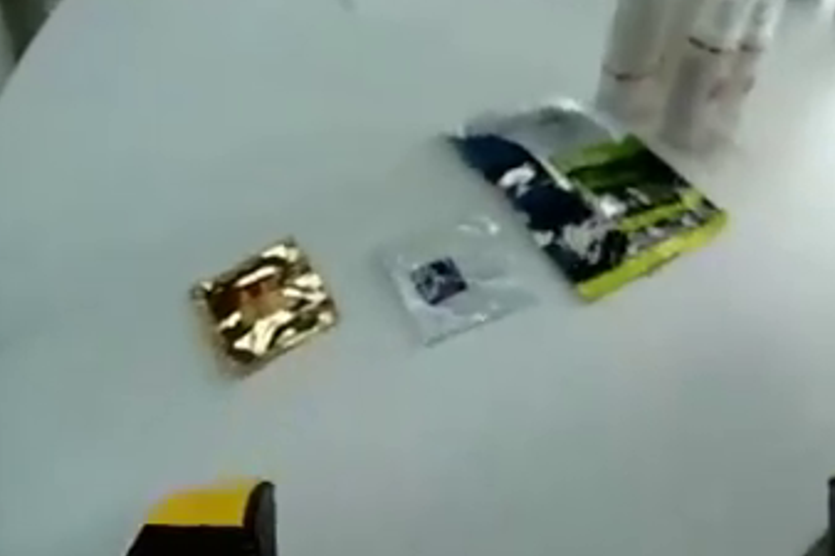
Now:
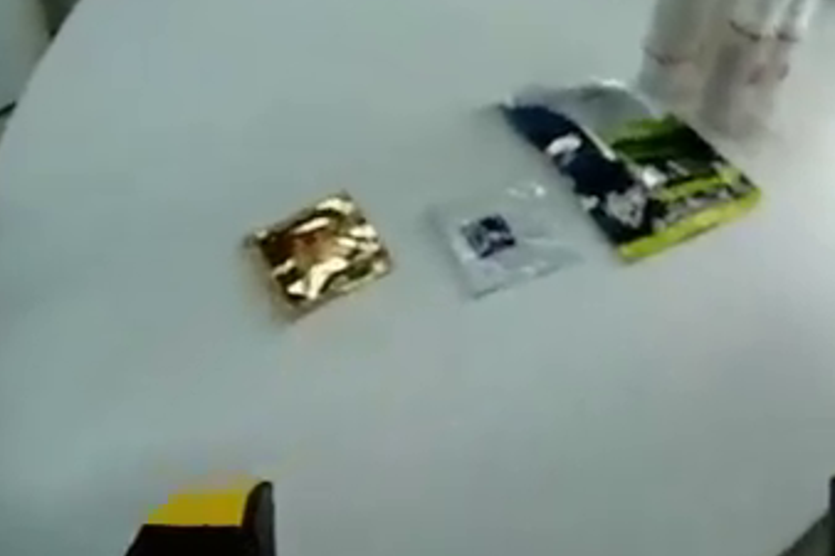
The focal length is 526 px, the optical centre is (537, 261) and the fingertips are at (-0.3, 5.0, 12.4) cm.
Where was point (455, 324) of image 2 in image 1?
[406, 374]
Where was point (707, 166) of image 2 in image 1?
[669, 191]
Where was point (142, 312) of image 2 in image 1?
[94, 369]
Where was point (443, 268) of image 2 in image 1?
[391, 316]
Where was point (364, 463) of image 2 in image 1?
[318, 524]
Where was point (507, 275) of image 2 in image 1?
[459, 321]
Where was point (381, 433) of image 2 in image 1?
[334, 494]
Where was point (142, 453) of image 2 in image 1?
[100, 513]
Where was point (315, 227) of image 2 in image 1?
[261, 277]
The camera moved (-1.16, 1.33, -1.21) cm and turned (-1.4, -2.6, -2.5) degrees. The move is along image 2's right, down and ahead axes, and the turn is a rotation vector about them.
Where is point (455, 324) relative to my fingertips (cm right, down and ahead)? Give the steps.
Same point in image 1: (406, 374)
Lens distortion: too large to triangulate
Depth by eye ≈ 23.2 cm
Right of the camera = (x - centre x) · depth / focal length = (455 - 537) · 23.2 / 526 = -3.6 cm
Down from the camera = (y - centre y) · depth / focal length = (324 - 261) · 23.2 / 526 = 2.8 cm
Offset = (right, down, depth) - fingertips = (-3.6, 2.8, 23.2) - (-0.3, 5.0, 12.4) = (-3.3, -2.2, 10.8) cm
Between the fingers? no
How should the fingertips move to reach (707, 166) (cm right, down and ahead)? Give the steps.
Same point in image 1: (669, 191)
Lens distortion: too large to triangulate
Depth by eye ≈ 32.6 cm
Right of the camera ≈ 11.1 cm
Down from the camera ≈ -6.2 cm
Offset = (right, down, depth) - fingertips = (11.1, -6.2, 32.6) - (-0.3, 5.0, 12.4) = (11.4, -11.2, 20.2) cm
Between the fingers? no
